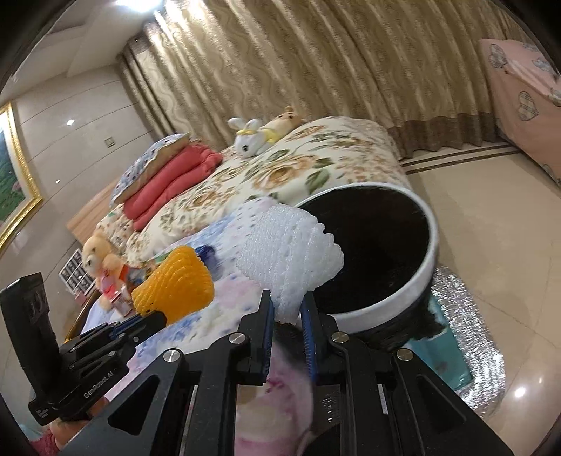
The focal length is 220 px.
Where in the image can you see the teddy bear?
(96,261)

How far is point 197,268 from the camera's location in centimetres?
18.3

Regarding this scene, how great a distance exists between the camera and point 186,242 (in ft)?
1.751

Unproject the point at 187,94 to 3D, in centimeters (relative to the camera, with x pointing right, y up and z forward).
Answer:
(-79.8, 119.0, 132.9)

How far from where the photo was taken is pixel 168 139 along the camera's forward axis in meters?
0.869

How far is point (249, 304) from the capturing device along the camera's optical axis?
249mm

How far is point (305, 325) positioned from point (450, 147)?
176.0cm

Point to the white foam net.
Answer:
[290,253]

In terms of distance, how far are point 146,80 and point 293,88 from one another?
1.411m

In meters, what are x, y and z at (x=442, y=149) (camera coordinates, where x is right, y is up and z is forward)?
(1.157, 0.673, 1.173)

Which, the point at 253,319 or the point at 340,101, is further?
the point at 340,101

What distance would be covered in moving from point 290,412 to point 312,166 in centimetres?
47.0

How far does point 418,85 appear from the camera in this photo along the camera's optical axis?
3.112 ft

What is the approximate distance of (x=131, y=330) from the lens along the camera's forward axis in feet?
0.452

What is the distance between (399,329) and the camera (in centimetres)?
16.6

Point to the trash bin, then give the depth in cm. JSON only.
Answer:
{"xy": [385, 301], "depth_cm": 14.0}

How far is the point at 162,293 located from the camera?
170 mm

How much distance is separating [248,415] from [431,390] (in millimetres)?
161

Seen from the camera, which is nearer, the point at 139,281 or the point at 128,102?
the point at 139,281
